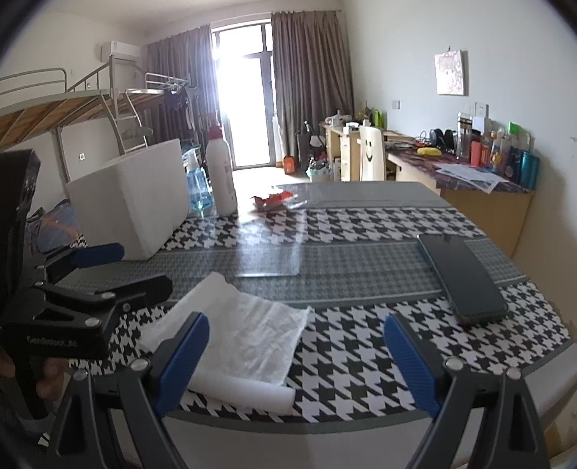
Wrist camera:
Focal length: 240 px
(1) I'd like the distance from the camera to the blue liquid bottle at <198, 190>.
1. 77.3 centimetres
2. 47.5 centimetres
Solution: 2
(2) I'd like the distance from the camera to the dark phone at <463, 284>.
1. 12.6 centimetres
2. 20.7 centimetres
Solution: 2
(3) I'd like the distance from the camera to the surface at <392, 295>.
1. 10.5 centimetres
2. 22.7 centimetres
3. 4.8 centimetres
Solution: 2
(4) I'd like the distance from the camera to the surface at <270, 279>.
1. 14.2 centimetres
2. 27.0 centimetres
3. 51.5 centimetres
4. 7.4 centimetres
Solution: 2
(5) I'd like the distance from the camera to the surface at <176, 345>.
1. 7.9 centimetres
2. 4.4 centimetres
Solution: 1
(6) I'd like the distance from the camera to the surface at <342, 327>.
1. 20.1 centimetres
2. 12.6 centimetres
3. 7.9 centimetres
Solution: 1
